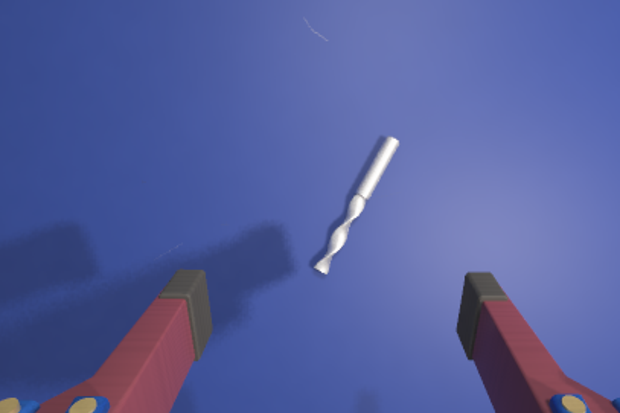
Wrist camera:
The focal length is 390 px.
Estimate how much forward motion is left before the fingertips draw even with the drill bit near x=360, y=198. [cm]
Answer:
Estimated 10.7 centimetres.
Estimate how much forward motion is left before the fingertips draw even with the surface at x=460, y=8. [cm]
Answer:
Estimated 16.8 centimetres.
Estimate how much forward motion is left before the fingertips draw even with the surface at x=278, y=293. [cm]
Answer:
Estimated 8.7 centimetres.
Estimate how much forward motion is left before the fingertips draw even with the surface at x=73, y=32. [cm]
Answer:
Estimated 13.8 centimetres.
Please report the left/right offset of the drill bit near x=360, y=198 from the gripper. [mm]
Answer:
Maybe 13 millimetres to the right.
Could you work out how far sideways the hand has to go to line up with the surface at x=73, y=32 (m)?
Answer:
I'd say 0.150 metres to the left.
